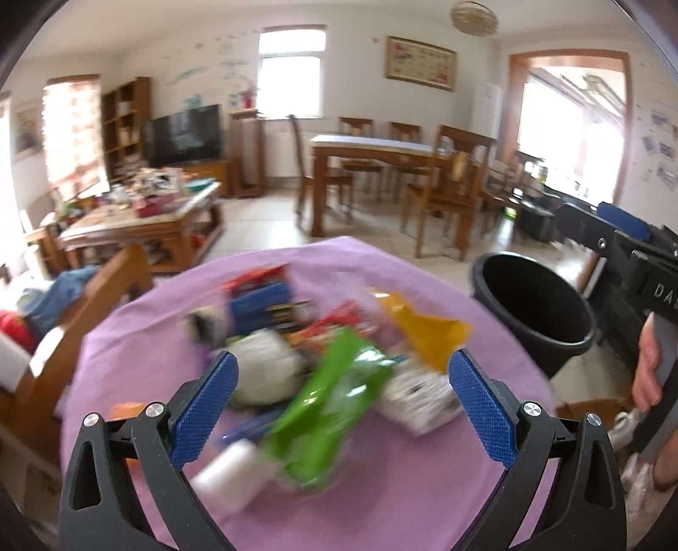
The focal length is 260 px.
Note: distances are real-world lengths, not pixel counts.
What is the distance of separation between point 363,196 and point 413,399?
298.8cm

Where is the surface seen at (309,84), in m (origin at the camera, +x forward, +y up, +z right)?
(2.562, 2.489, -0.397)

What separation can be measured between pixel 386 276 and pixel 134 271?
2.932ft

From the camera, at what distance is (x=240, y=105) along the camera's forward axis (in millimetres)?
2572

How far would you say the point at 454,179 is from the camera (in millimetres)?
1556

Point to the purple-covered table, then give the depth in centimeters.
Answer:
(140, 339), 24.7 centimeters

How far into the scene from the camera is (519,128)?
8.067ft

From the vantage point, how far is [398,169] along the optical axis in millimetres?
2783

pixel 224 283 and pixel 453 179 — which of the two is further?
pixel 453 179

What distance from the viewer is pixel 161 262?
151.8cm

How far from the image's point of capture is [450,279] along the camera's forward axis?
64.81 inches

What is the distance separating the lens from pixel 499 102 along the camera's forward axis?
224.5 cm

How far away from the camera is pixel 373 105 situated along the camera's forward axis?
2.698 meters

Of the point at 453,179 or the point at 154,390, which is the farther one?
the point at 453,179

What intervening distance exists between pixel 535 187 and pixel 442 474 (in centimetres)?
281.9

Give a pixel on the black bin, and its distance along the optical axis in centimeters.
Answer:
[534, 310], 45.7 centimeters

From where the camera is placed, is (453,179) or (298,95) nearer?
(453,179)

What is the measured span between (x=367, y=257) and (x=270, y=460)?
334mm

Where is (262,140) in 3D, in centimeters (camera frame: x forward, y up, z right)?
(264.1, 168.2, -91.2)
